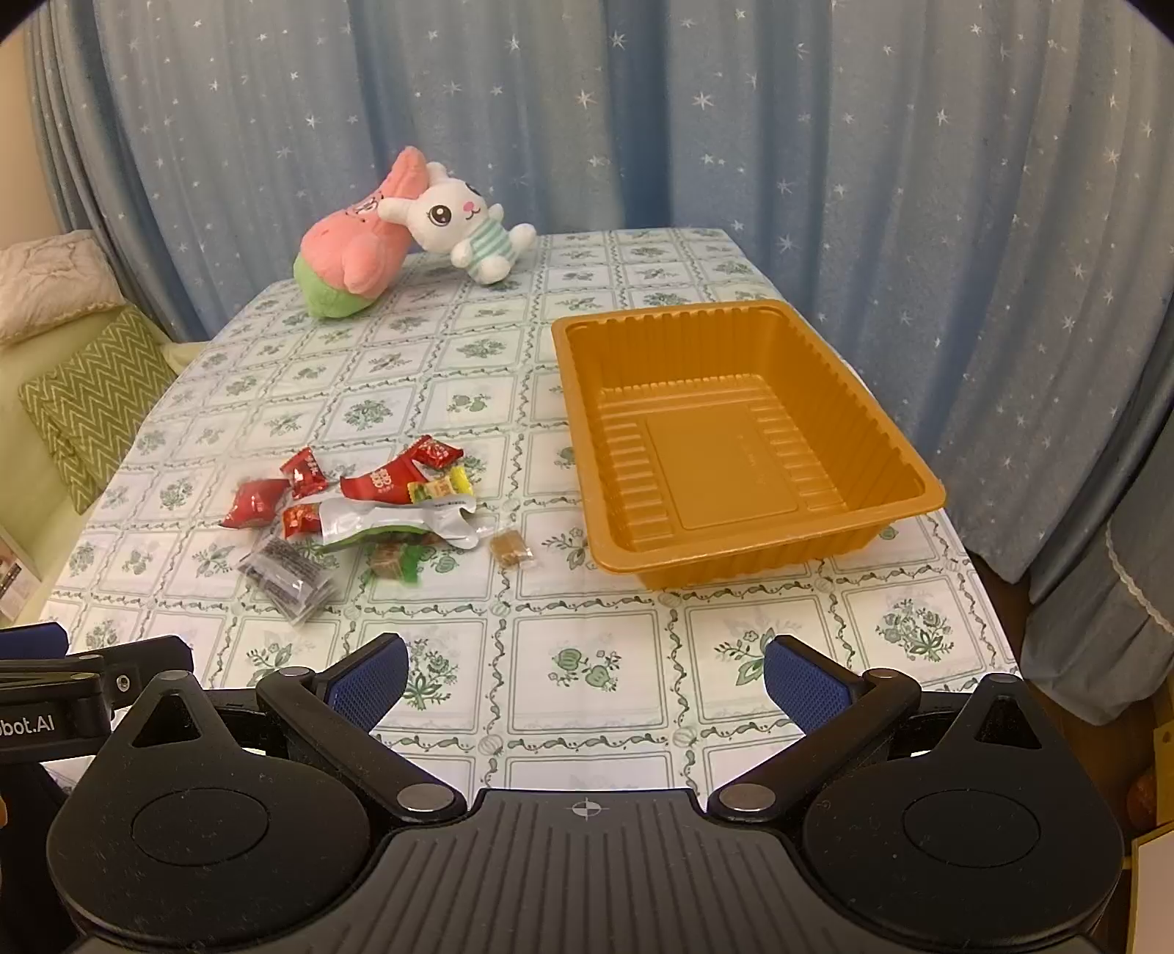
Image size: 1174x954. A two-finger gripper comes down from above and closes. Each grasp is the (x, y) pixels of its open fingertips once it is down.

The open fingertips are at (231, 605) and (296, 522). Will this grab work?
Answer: No

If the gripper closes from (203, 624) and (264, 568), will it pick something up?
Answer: No

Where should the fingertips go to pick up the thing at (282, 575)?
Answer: [[260, 611], [315, 550]]

